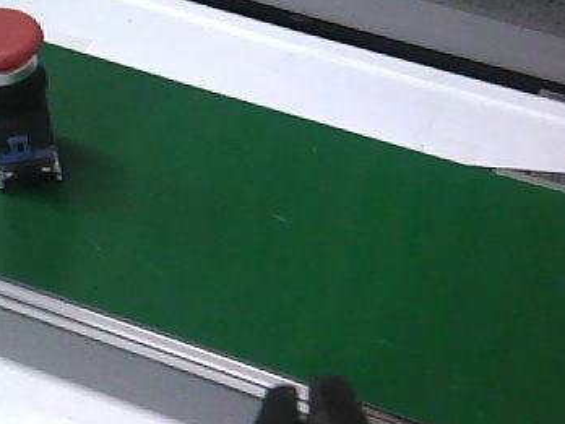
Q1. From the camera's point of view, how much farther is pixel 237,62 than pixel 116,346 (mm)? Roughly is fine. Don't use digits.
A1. Two hundred twenty-four millimetres

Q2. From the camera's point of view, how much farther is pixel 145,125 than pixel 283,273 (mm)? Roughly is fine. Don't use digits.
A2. Fifty-eight millimetres

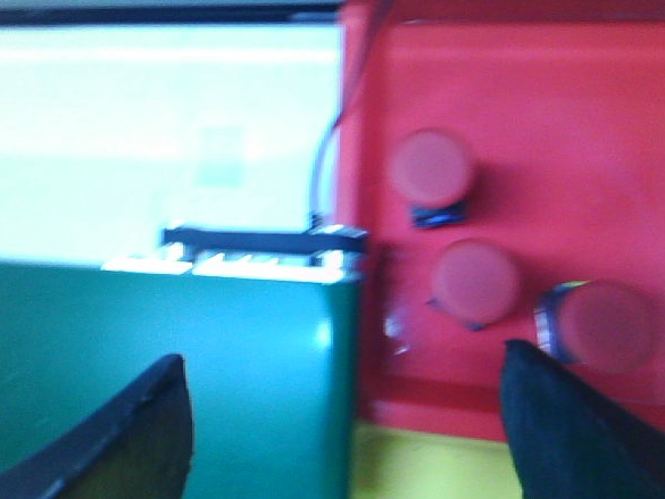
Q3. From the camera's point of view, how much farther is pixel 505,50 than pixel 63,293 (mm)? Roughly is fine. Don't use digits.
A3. Forty-eight millimetres

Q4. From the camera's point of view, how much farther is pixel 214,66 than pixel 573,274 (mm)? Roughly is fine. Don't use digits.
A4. Fifty-six millimetres

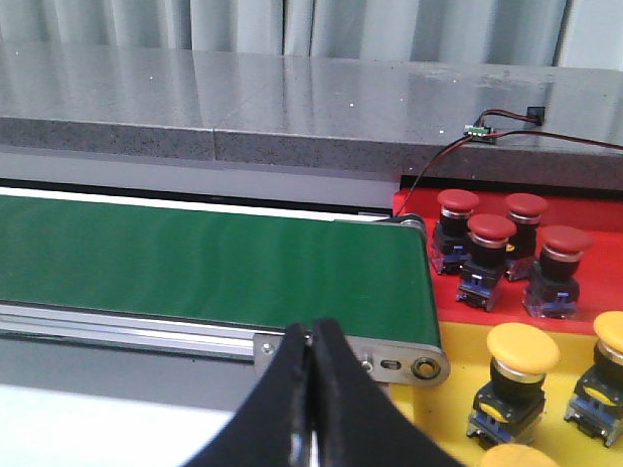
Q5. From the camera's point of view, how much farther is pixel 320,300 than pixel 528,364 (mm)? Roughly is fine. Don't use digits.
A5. Fifty-eight millimetres

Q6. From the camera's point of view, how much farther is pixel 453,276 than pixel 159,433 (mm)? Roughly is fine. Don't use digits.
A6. One hundred sixty-three millimetres

